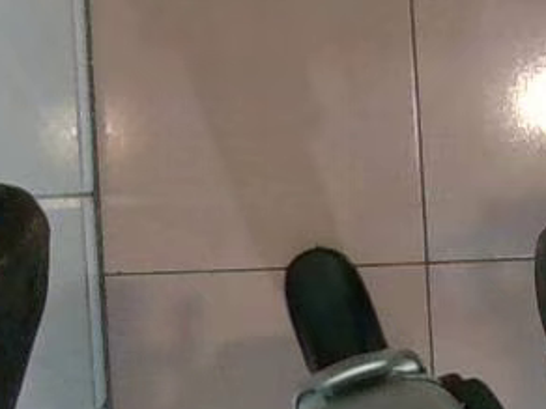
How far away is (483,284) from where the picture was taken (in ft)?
2.096

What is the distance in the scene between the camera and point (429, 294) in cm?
64.7

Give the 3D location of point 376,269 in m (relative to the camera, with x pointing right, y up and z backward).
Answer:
(0.088, -0.056, -0.650)

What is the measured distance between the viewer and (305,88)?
651 millimetres

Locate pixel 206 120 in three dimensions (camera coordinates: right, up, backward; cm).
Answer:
(-5.9, 7.4, -66.7)

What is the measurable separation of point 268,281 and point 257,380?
89 mm

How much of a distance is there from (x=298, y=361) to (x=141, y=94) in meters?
0.275

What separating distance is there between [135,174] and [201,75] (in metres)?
0.107

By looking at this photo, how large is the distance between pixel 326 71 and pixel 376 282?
18.5cm

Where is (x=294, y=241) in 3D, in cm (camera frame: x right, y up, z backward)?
(1.8, -3.2, -66.2)

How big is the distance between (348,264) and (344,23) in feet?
0.674

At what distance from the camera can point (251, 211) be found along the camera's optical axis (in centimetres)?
66.6

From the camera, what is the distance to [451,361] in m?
0.646

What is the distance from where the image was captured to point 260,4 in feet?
2.144

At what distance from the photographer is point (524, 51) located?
2.046ft

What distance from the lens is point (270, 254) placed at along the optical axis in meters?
0.666

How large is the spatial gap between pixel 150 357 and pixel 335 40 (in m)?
0.327

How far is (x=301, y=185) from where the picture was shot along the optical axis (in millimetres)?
656
